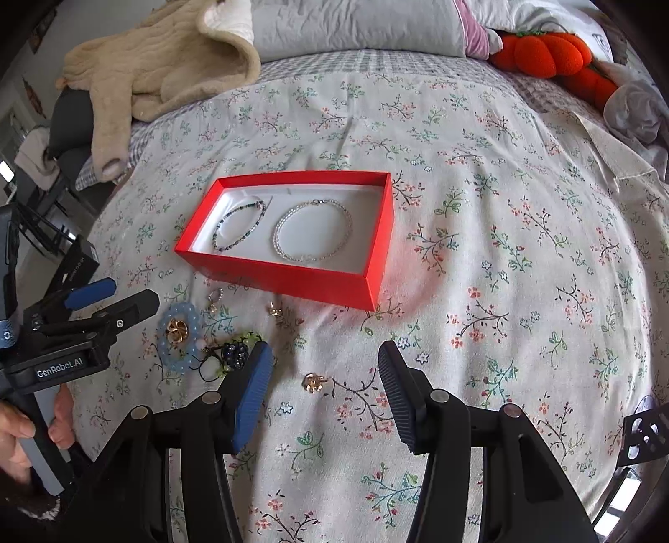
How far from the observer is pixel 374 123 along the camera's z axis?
0.331 metres

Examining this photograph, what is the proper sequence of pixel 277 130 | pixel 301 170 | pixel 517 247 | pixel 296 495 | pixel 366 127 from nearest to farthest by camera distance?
pixel 296 495, pixel 517 247, pixel 301 170, pixel 366 127, pixel 277 130

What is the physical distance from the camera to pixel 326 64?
1.349ft

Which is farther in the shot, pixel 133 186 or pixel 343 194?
pixel 133 186

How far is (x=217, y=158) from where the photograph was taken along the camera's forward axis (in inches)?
14.13

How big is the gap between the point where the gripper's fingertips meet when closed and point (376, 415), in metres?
0.071

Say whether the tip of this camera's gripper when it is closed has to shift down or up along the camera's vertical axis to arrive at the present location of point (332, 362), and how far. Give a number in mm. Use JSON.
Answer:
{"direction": "down", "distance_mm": 23}

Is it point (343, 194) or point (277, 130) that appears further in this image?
point (277, 130)

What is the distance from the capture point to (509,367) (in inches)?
5.92

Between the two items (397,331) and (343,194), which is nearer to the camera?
(397,331)

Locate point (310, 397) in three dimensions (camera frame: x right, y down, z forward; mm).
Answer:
(-12, 84, 174)

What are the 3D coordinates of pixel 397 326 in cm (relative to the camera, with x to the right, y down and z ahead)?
(5.1, 3.2, 18.1)

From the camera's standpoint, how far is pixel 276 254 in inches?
7.88

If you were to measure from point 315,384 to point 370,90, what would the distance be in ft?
1.409

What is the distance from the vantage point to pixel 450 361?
16.6 cm

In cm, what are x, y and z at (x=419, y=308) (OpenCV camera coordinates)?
(6.9, 2.0, 18.4)

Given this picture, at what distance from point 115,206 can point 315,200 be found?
507mm

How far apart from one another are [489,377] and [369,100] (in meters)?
0.412

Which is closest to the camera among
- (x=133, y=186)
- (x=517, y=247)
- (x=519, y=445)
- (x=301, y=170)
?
(x=519, y=445)

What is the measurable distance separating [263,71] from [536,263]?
704 millimetres

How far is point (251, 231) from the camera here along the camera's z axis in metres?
0.221

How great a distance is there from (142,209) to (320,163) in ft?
1.036

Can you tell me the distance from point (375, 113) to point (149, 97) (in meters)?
0.916

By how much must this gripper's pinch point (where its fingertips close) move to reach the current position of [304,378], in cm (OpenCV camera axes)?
(-1.8, 3.4, 5.0)

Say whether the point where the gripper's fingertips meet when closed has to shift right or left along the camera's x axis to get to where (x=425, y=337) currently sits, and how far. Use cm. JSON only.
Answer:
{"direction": "right", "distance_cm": 7.1}

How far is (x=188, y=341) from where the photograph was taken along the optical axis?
22.2cm

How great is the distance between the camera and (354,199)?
0.198 m
